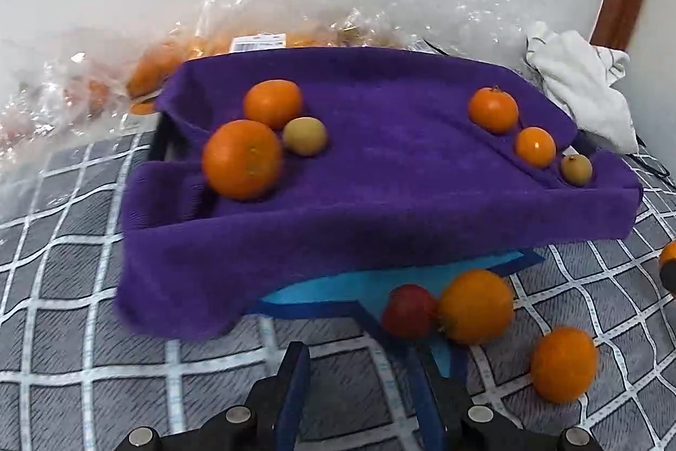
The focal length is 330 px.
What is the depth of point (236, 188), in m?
0.148
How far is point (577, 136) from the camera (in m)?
0.235
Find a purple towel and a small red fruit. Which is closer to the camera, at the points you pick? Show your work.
Purple towel: pixel (410, 185), depth ~ 18.8 cm
Small red fruit: pixel (410, 312), depth ~ 12.5 cm
Depths: 12.5 < 18.8
Closer to the camera: small red fruit
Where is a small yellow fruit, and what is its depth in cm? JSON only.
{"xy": [305, 134], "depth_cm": 18.0}
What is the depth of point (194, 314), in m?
0.116
